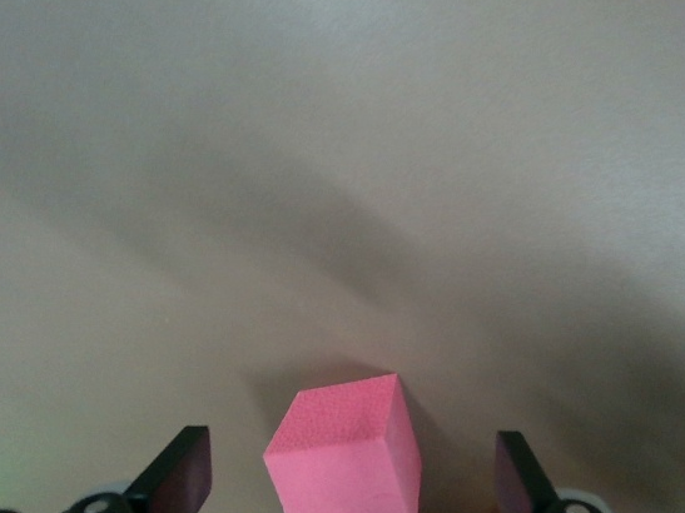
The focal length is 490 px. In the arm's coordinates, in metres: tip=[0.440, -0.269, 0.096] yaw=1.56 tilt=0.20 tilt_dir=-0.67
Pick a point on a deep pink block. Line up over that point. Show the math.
Deep pink block: at (343, 454)
Going straight down, the gripper lands at: (389, 337)
Gap right in the image ~ -0.015 m
Gap up in the image ~ -0.034 m
Image right, in the arm's axes = (cos(yaw), sin(yaw)) = (cos(1.56), sin(1.56)) = (0.011, 1.000)
Image up, in the arm's axes = (-sin(yaw), cos(yaw)) = (-1.000, 0.011)
Move = gap right * image right + gap up * image up = -0.015 * (0.011, 1.000) + (-0.034) * (-1.000, 0.011) = (0.034, -0.015) m
New position = tip + move = (0.440, -0.269) + (0.034, -0.015) = (0.474, -0.284) m
Length of the move = sqrt(0.034**2 + (-0.015)**2) = 0.037 m
Already lined up (within 0.02 m)? 0.037 >= 0.02, so no
